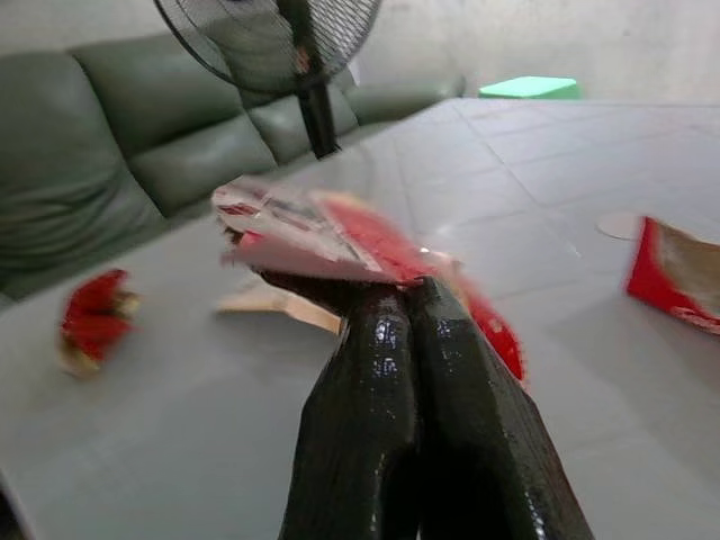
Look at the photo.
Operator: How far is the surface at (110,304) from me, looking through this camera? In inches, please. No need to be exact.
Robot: The camera is 12 in from the surface at (110,304).
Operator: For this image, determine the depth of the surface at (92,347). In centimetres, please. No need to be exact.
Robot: Its depth is about 27 cm.
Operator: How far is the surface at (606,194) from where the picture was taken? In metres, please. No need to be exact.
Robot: Approximately 0.41 m.
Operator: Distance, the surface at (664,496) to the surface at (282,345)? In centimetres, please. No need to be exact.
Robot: I'd say 20 cm.
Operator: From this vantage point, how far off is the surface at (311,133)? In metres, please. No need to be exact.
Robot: Looks like 0.90 m.
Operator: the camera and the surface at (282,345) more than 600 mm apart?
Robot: no
